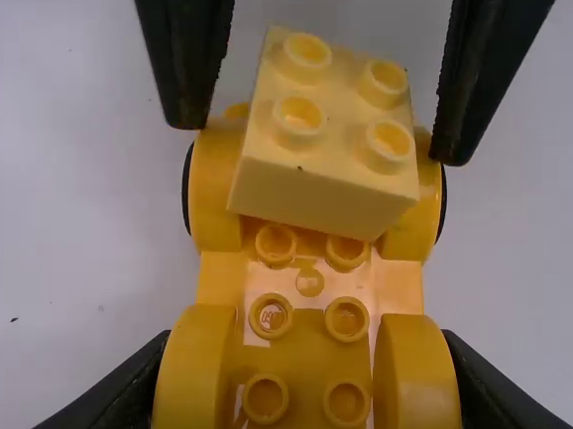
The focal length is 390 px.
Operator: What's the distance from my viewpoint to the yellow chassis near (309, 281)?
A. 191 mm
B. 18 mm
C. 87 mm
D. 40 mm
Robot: C.
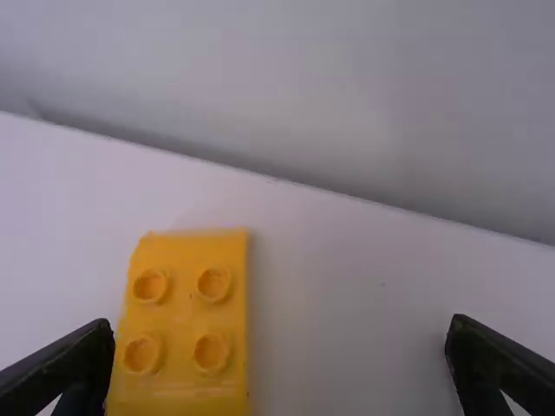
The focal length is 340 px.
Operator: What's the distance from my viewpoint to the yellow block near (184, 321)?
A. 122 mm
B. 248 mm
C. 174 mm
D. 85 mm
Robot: D.
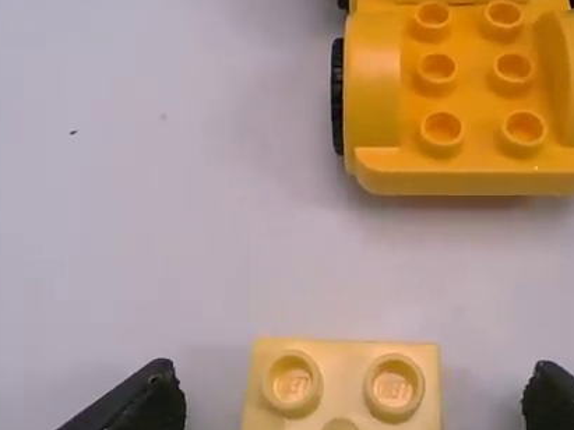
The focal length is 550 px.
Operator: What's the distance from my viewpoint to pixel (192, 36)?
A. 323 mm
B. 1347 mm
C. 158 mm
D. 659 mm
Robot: C.
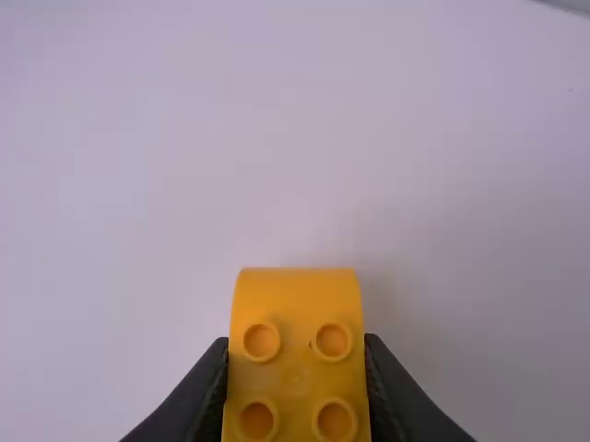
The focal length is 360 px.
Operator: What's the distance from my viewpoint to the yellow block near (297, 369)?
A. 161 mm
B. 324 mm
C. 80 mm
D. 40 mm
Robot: C.
